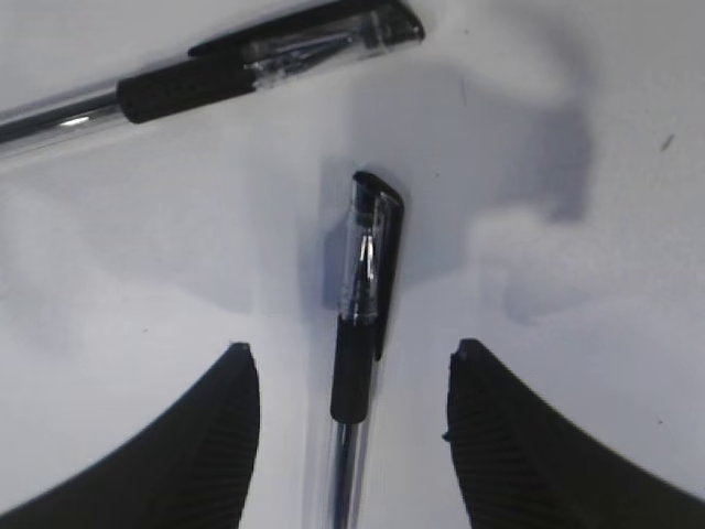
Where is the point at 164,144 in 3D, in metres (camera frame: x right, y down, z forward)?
(-0.047, -0.024, 0.134)

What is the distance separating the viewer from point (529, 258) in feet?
0.446

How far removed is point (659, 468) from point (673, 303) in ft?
0.171

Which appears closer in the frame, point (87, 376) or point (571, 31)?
point (571, 31)

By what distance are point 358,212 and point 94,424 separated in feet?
0.352

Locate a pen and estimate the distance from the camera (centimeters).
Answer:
(364,299), 13.7 centimeters

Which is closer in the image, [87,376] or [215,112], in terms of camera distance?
[215,112]

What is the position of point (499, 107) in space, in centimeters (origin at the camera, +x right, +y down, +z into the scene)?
(3.3, -3.1, 12.4)

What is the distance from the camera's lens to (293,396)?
0.156 metres

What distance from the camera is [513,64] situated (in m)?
0.121

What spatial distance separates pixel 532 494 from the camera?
0.070 meters

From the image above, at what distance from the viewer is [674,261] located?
0.437 feet

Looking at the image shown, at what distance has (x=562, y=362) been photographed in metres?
0.145

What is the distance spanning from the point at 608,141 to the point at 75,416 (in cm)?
16.7

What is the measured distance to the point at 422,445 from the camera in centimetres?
15.9

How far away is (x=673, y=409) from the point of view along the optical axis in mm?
147

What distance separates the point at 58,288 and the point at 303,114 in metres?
0.085

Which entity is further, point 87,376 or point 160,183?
point 87,376
